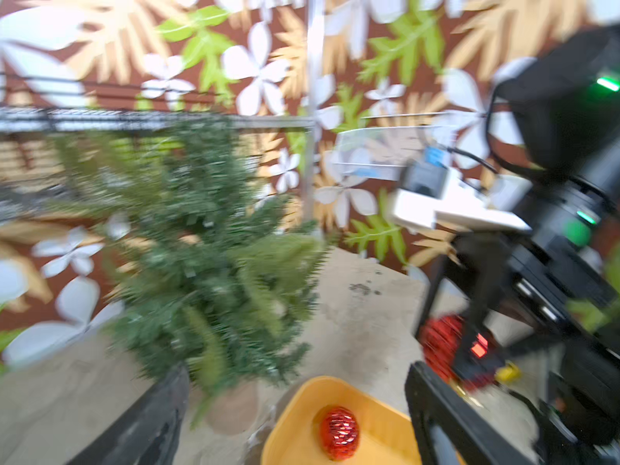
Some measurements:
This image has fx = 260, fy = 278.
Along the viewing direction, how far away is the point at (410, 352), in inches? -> Maybe 20.8 inches.
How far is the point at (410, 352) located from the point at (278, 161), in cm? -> My estimate is 63.1 centimetres.
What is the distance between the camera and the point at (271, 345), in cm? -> 25.8 centimetres or so.
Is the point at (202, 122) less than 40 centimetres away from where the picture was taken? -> yes
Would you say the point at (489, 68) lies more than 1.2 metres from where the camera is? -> no
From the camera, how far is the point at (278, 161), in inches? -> The point at (278, 161) sits about 33.7 inches away.
